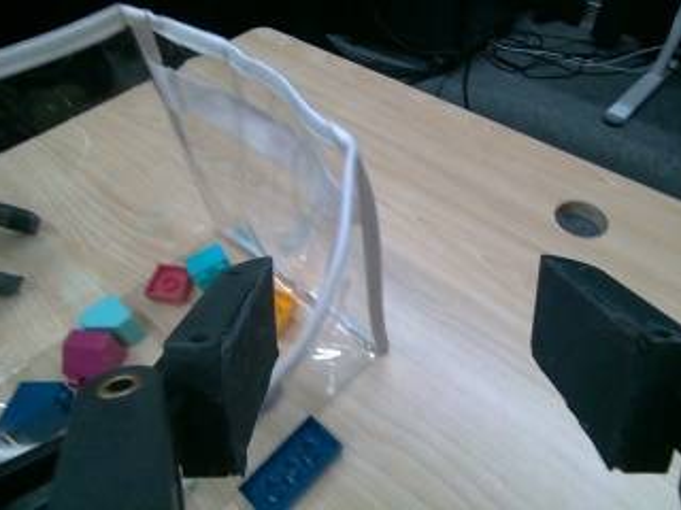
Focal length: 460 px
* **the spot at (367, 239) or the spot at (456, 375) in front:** the spot at (367, 239)
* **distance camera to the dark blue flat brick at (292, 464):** 30.1cm
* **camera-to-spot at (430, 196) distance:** 46.2cm
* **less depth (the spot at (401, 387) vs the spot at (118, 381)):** the spot at (118, 381)
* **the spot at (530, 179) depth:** 46.9cm
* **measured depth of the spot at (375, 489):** 29.7cm
